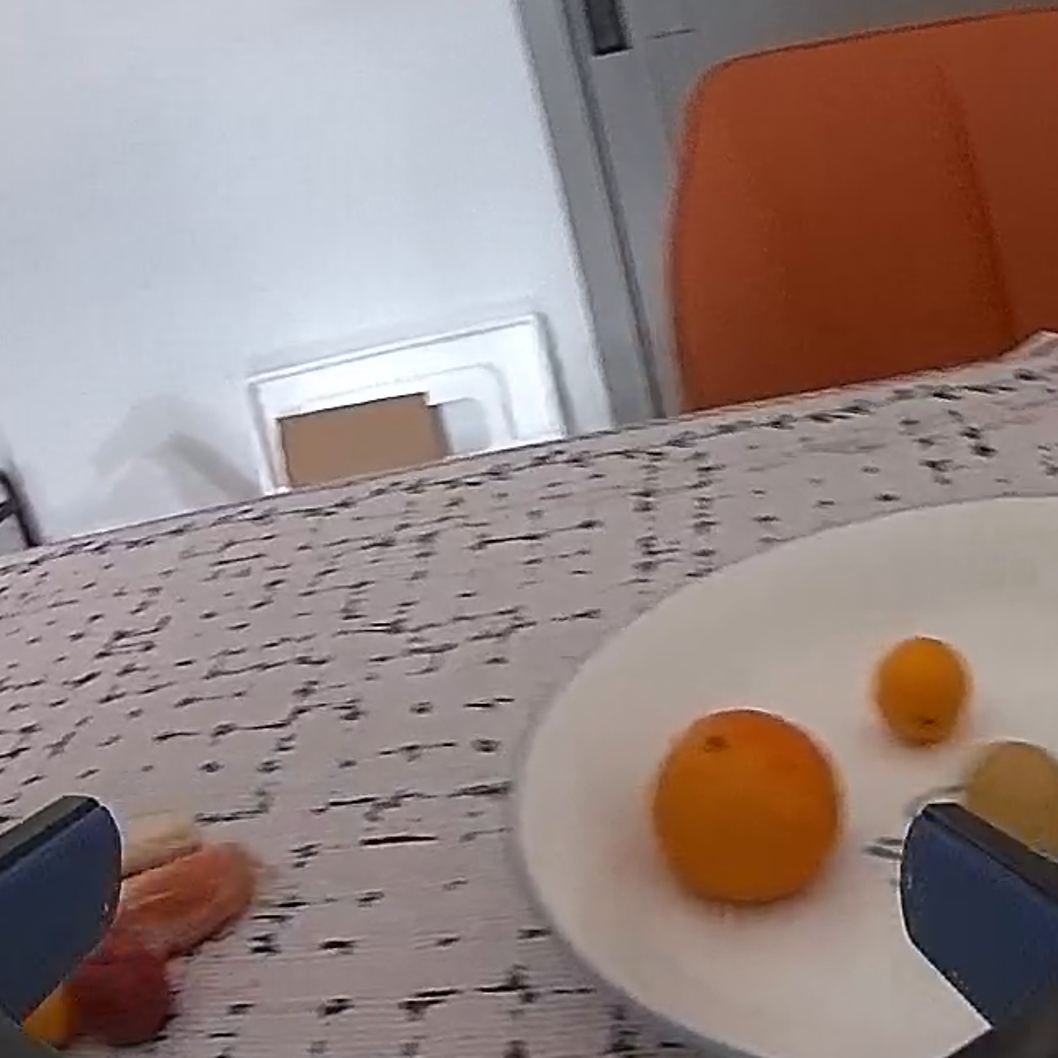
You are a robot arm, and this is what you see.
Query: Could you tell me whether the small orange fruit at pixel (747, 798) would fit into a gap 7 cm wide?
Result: Yes
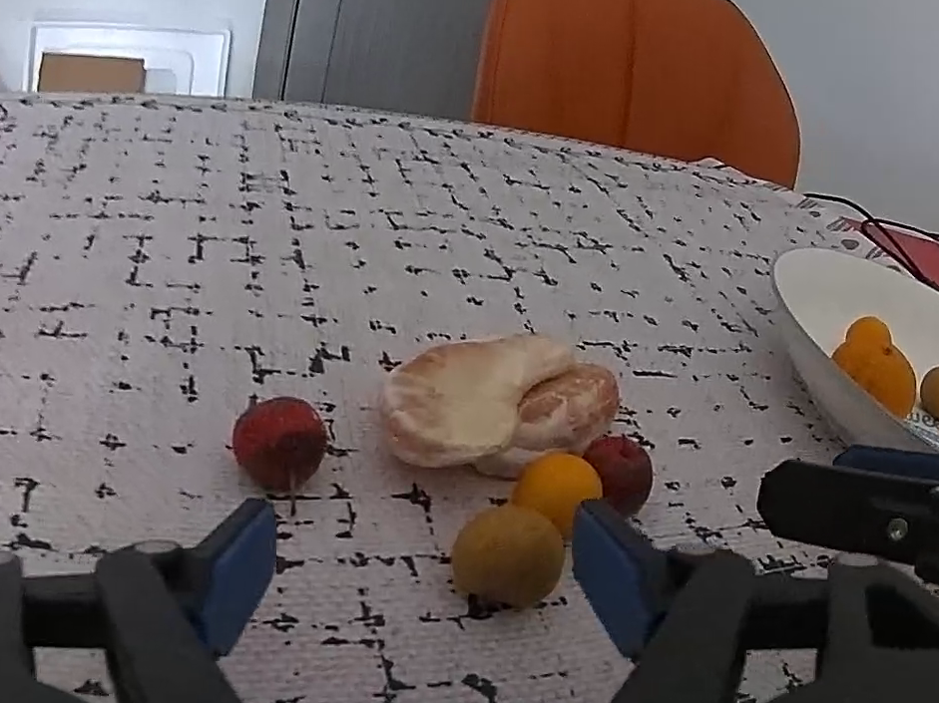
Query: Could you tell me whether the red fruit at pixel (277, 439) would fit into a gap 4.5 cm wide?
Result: Yes
